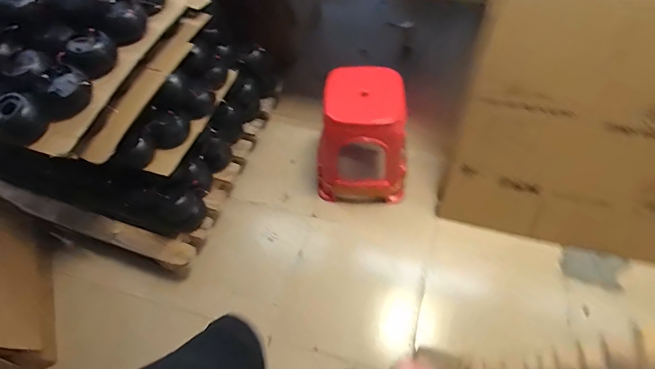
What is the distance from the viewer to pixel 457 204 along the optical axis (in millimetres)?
1490

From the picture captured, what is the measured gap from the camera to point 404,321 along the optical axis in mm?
1365

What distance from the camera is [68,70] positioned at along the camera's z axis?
1.04 meters

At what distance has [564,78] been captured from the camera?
116.8 centimetres

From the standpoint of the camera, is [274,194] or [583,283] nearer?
[583,283]

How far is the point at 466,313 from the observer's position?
151.8 cm

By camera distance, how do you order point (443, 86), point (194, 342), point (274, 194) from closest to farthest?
point (194, 342), point (274, 194), point (443, 86)

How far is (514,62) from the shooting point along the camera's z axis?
3.827ft

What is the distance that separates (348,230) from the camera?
1587 mm

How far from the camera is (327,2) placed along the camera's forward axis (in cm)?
196.2

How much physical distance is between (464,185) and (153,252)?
1155mm

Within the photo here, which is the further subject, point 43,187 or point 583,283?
point 43,187

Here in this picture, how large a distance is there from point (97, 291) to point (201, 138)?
0.73 meters

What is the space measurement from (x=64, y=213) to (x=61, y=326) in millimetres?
432

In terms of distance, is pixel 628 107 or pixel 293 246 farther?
pixel 293 246

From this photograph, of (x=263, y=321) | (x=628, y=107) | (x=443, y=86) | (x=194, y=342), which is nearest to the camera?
(x=194, y=342)

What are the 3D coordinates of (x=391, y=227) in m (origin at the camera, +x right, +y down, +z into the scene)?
(0.253, 0.171, 1.572)

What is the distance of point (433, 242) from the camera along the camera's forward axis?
1544 millimetres

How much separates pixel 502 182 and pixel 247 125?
3.350 feet

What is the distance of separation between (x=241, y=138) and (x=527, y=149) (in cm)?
108.8

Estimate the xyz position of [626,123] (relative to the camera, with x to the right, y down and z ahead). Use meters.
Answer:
(0.898, -0.184, 1.189)

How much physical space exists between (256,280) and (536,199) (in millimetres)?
1053

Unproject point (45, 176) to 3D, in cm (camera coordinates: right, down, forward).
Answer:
(-105.3, -3.1, 147.8)
